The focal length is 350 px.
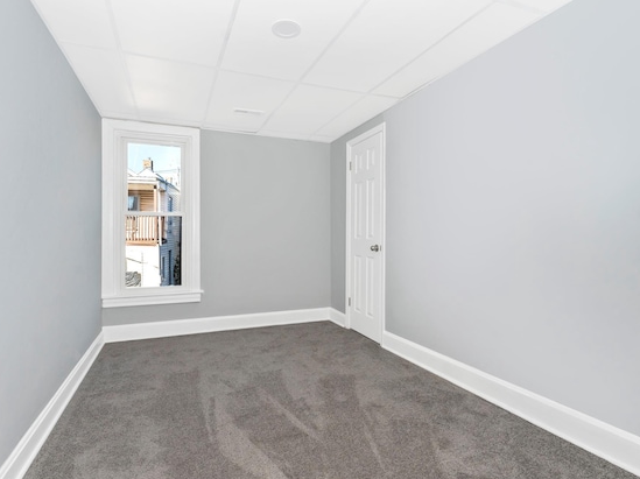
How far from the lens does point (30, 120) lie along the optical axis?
1778mm

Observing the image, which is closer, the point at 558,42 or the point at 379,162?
the point at 558,42

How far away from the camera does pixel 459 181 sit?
2.78 meters

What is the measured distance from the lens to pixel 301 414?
7.21 ft

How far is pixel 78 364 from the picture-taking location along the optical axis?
2602mm

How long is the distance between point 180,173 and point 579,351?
4.03 metres

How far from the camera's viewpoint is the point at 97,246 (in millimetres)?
3387

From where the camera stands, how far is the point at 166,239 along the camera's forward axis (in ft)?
13.5

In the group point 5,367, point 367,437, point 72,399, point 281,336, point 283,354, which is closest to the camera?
point 5,367

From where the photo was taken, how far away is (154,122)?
386 centimetres

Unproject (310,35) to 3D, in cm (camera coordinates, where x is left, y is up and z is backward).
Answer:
(7, 130, -227)

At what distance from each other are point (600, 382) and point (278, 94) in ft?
10.1

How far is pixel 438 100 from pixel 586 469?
260 cm

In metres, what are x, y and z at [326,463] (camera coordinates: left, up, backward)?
(-0.03, -1.13, -1.72)

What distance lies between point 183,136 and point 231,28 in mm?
2148

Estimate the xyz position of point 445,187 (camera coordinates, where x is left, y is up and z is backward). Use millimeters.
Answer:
(-1015, 423, -2910)

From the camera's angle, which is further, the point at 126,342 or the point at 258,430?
the point at 126,342

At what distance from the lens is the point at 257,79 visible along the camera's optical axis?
2874 millimetres

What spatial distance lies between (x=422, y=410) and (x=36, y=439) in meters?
2.24

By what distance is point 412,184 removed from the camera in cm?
327

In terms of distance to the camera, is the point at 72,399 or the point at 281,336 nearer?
the point at 72,399

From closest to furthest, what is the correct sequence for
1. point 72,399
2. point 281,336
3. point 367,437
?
point 367,437 → point 72,399 → point 281,336

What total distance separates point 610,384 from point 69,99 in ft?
12.5
